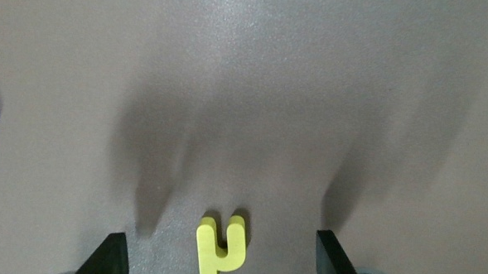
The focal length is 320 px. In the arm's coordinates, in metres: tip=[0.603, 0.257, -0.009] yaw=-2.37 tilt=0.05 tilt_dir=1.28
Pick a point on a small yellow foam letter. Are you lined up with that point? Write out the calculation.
Small yellow foam letter: pixel (219, 249)
Spot straight below the gripper: (222, 236)
Offset right in the picture ≈ -0.001 m
Offset up in the picture ≈ -0.004 m
Picture right, in the arm's axes = (cos(yaw), sin(yaw)) = (cos(-2.37), sin(-2.37)) = (-0.717, -0.697)
Picture up, in the arm's axes = (-sin(yaw), cos(yaw)) = (0.697, -0.717)
Move = offset right · picture right + offset up · picture up = -0.001 · (-0.717, -0.697) + (-0.004) · (0.697, -0.717) = (-0.002, 0.004) m
Target = tip + move = (0.603, 0.257) + (-0.002, 0.004) = (0.601, 0.261) m
Length of the move = √((-0.002)² + 0.004²) = 0.004 m
Lined up (within 0.02 m)? 0.004 < 0.02, so yes
